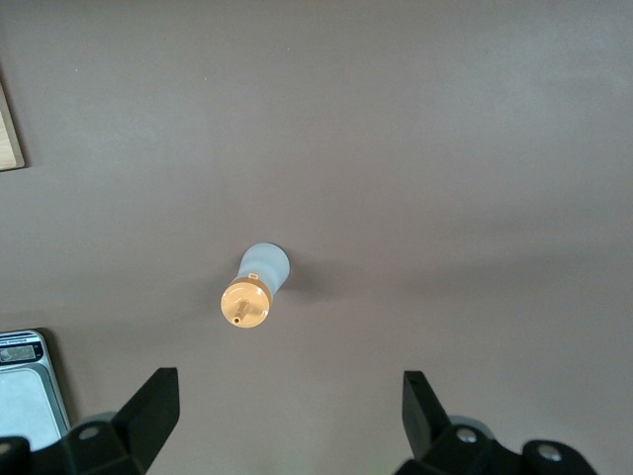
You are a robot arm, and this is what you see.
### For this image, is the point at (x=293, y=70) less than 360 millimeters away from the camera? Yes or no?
No.

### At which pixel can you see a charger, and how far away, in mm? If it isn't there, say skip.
skip

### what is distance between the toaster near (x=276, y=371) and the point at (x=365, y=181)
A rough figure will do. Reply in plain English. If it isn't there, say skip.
skip

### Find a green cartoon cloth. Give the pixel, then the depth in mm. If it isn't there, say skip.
skip

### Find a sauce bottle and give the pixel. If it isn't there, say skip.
(x=254, y=287)

